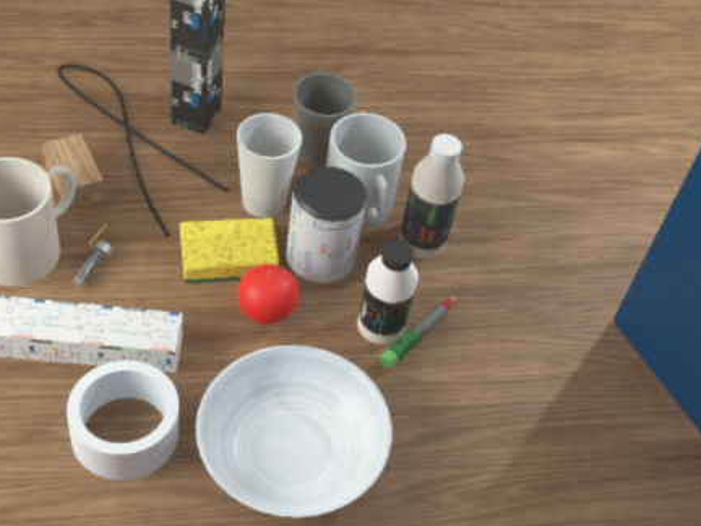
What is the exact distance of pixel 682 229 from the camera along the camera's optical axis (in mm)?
1021

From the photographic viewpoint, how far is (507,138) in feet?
4.368

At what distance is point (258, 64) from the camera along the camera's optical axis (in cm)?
136.2

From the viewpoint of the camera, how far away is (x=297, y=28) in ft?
4.640

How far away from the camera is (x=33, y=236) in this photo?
1.068 metres

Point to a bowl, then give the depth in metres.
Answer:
(294, 431), 1.039 metres

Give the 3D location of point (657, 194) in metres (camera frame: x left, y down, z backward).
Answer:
(-0.374, -0.084, -1.302)

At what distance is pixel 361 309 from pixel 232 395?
0.162 m

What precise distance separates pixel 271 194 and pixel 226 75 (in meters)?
0.242

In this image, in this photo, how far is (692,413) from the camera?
109.6 cm

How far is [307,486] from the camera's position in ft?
3.295

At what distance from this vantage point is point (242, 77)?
134.4 centimetres

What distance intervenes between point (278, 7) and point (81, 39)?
0.257 m

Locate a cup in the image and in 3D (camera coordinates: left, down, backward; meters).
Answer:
(262, 171), at (0.092, -0.096, -1.136)

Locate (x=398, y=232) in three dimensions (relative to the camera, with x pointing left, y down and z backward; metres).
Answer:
(-0.054, -0.034, -1.215)
